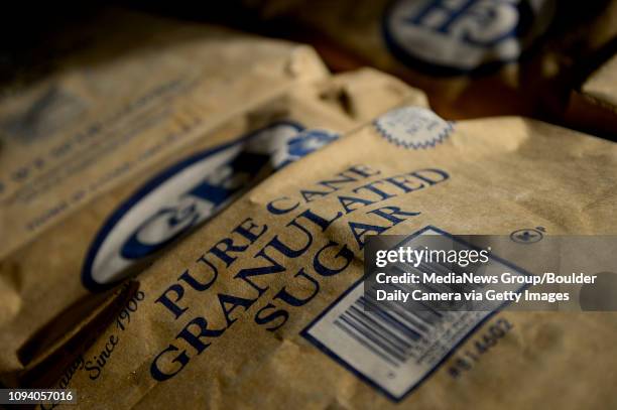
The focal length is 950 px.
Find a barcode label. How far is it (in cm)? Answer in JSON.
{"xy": [393, 333], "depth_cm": 24.6}
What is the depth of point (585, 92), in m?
0.305
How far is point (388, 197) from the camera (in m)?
0.280
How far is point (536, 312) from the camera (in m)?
0.240
